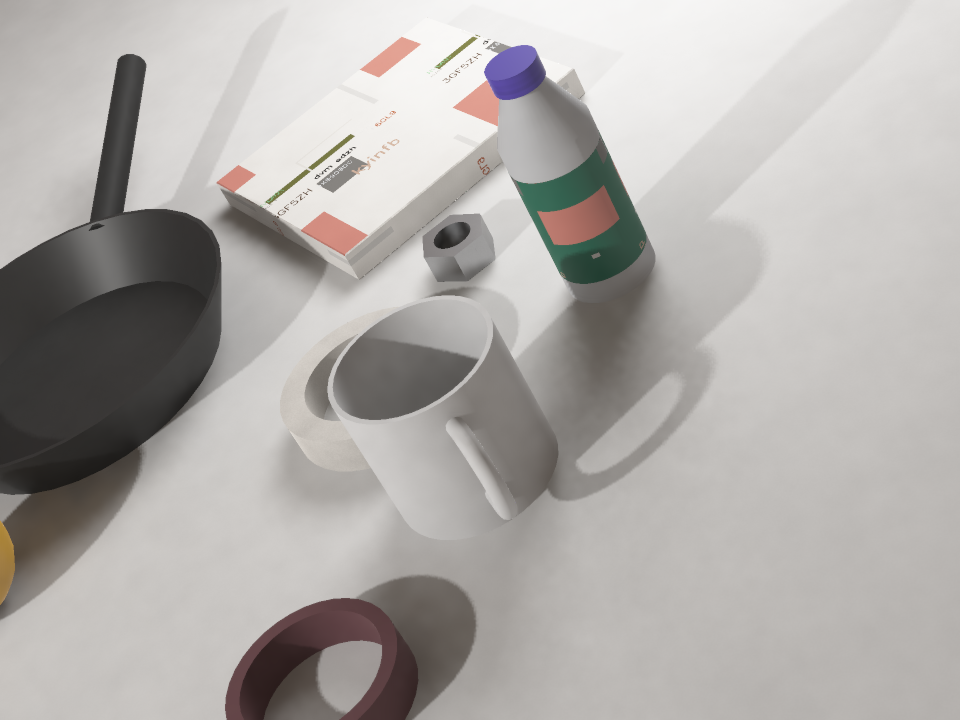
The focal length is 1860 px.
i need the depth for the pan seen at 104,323 124.6 cm
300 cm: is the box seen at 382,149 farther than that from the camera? no
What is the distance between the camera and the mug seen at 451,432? 89.3 cm
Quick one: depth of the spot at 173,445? 111.6 cm
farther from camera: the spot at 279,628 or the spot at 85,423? the spot at 85,423
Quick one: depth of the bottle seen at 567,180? 99.3 cm
